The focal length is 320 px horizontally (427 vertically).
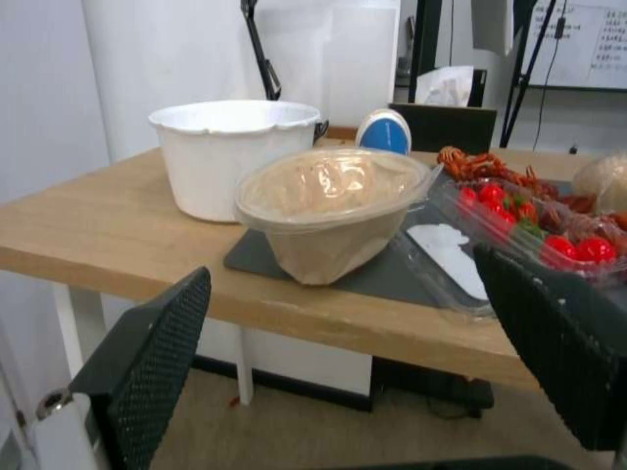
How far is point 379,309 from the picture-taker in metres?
0.263

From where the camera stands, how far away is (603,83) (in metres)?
2.144

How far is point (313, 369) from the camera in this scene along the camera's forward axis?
1161 mm

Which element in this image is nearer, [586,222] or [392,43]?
[586,222]

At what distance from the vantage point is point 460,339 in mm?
236

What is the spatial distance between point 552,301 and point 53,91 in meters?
1.114

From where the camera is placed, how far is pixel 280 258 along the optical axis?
28.0cm

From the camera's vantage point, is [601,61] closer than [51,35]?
No

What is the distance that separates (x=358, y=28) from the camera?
2.439 feet

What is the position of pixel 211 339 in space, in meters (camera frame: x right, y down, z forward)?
(-0.392, 0.297, 1.239)

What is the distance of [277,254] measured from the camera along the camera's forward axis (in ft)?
0.921

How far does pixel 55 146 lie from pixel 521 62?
2.622 m

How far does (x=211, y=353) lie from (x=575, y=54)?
266.2 centimetres

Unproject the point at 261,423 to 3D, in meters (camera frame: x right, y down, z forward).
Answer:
(-0.176, 0.482, 1.094)

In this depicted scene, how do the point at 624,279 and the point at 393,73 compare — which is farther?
the point at 393,73

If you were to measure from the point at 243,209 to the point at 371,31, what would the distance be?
2.087 feet

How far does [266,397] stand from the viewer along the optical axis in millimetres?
1174
